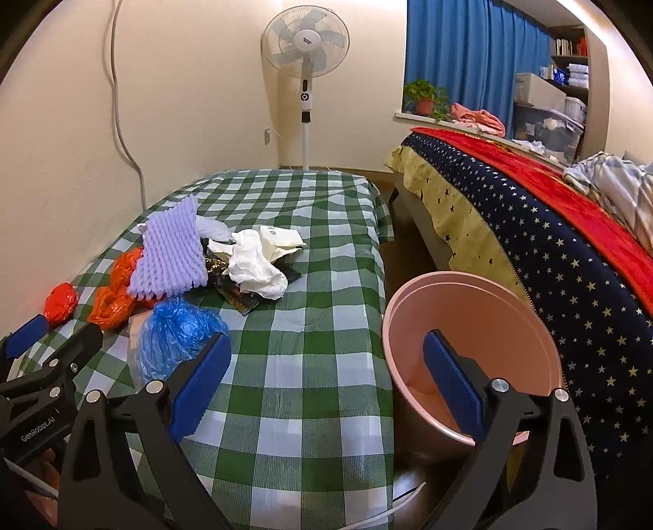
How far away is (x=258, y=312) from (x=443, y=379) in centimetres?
19.8

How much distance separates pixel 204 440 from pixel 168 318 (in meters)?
0.107

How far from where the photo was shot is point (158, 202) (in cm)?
44.7

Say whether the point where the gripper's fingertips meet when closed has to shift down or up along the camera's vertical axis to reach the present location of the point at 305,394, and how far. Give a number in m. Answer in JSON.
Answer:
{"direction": "down", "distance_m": 0.061}

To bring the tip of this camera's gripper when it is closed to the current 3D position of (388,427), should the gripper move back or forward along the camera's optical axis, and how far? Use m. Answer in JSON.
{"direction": "forward", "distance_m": 0.029}

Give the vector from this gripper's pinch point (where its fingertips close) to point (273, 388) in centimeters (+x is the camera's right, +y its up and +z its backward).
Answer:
(-4.3, -5.9, -5.0)

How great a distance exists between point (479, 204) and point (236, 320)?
1.553 ft

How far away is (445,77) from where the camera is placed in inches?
60.37

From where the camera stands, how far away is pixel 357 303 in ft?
0.823

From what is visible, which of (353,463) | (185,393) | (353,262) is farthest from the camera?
(353,262)

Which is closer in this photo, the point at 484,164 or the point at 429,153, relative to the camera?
the point at 484,164

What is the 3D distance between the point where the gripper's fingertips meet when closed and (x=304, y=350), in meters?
0.088

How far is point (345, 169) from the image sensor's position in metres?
1.563

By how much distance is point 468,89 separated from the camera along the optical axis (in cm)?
153.6

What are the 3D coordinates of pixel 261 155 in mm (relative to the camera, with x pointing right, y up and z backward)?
(-339, 595, -1199)

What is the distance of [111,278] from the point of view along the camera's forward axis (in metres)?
0.216

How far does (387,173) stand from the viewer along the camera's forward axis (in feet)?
5.112

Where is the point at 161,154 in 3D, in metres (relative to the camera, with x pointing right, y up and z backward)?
(-0.384, 0.265, -0.450)

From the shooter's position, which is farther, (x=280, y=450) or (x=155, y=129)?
(x=155, y=129)

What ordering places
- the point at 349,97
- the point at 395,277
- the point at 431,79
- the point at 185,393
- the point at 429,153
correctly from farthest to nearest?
1. the point at 431,79
2. the point at 349,97
3. the point at 395,277
4. the point at 429,153
5. the point at 185,393

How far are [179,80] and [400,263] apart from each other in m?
0.937

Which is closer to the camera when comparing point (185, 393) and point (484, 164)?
point (185, 393)

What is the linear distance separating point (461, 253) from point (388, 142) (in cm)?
125.8

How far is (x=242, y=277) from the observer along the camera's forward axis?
24.4cm

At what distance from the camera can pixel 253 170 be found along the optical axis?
1.982ft

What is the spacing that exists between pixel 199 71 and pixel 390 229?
72.0cm

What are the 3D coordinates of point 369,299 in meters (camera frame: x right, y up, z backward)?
(0.044, -0.033, -0.256)
